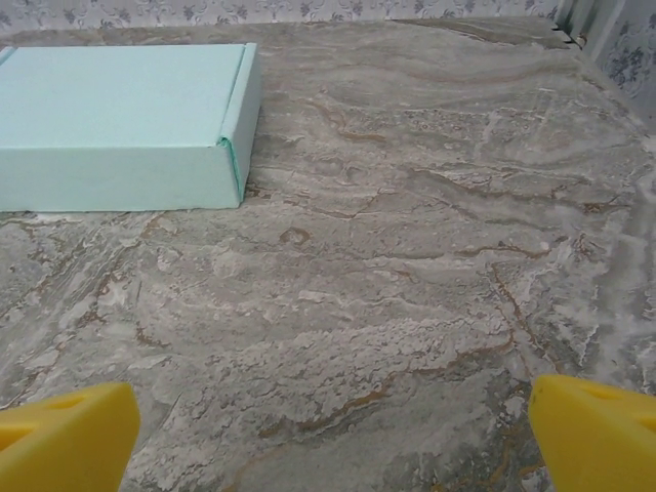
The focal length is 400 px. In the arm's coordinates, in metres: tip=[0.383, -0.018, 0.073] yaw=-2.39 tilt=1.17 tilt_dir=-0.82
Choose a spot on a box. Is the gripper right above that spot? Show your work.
Box: pixel (119, 128)
Spot straight below the gripper: (334, 463)
Offset right in the picture ≈ -0.102 m
Offset up in the picture ≈ 0.136 m
Picture right, in the arm's axes = (cos(yaw), sin(yaw)) = (cos(-2.39), sin(-2.39)) = (-0.731, -0.683)
Picture up, in the arm's axes = (-sin(yaw), cos(yaw)) = (0.683, -0.731)
Move = offset right × picture right + offset up × picture up = -0.102 × (-0.731, -0.683) + 0.136 × (0.683, -0.731) = (0.167, -0.030) m
New position = tip + move = (0.383, -0.018) + (0.167, -0.030) = (0.550, -0.048) m
Distance to move = √(0.167² + (-0.030)²) = 0.170 m
Lined up (within 0.02 m)? 0.170 ≥ 0.02, so no
